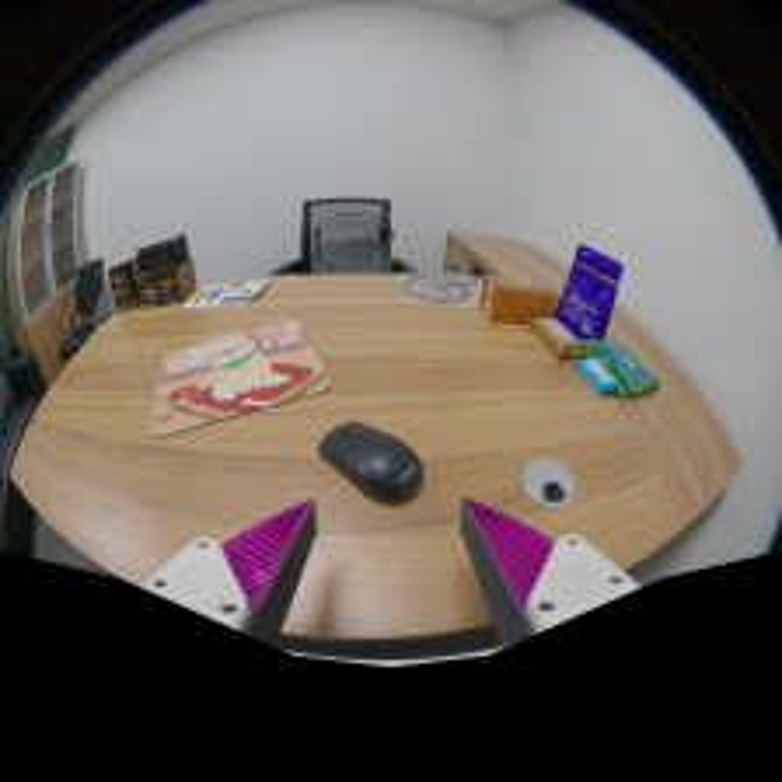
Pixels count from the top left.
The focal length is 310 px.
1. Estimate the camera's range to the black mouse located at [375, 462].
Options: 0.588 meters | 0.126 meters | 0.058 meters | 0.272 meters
0.272 meters
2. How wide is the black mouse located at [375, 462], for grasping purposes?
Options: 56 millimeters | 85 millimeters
56 millimeters
